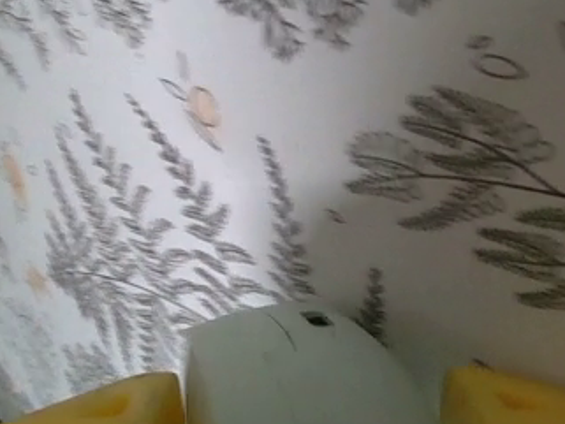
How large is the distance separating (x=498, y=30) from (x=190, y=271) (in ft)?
0.317

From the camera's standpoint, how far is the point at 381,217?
0.323 ft

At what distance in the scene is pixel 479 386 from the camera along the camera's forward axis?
8.5 cm

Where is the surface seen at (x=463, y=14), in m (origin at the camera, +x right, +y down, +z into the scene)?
(0.020, -0.022, 0.075)

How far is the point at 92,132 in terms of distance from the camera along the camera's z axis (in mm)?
166

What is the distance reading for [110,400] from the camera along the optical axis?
0.085 meters

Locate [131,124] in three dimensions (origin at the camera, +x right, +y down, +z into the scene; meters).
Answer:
(-0.033, -0.019, 0.148)

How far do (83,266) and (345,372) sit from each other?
13.2 cm

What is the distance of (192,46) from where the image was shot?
0.119 metres

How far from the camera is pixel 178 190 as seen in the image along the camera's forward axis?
0.469ft

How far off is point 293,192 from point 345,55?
0.029 metres

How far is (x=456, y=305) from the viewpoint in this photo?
9.4cm

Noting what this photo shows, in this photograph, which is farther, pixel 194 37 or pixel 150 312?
pixel 150 312

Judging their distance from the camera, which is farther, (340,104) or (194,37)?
(194,37)

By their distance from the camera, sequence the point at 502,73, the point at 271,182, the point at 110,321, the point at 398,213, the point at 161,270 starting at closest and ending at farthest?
the point at 502,73 → the point at 398,213 → the point at 271,182 → the point at 161,270 → the point at 110,321

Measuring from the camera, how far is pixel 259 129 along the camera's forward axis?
113mm

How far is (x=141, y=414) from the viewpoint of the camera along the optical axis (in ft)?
0.266

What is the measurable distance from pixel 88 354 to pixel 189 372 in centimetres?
14.3

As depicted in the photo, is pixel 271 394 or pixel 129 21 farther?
pixel 129 21

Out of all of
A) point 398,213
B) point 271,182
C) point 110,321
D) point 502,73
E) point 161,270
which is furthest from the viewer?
point 110,321

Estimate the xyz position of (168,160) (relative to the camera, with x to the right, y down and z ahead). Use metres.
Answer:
(-0.023, -0.011, 0.142)

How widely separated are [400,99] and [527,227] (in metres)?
0.022

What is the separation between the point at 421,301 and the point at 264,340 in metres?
0.023
